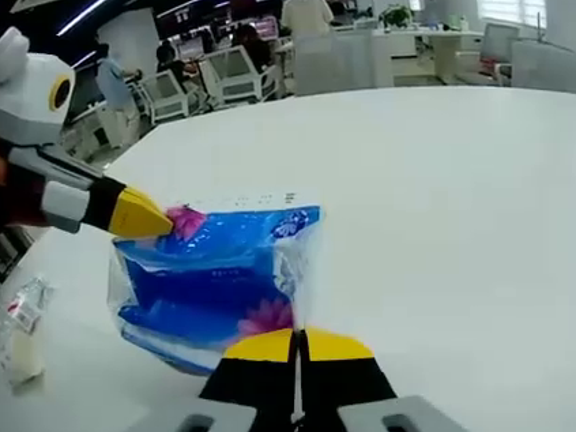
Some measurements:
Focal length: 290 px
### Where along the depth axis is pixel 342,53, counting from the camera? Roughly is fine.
About 130 centimetres.

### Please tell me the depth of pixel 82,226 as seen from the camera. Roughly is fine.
About 55 centimetres.

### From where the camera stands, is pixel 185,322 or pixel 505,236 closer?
Pixel 185,322.

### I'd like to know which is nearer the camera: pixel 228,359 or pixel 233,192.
Pixel 228,359.

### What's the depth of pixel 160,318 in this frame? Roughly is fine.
About 15 centimetres.

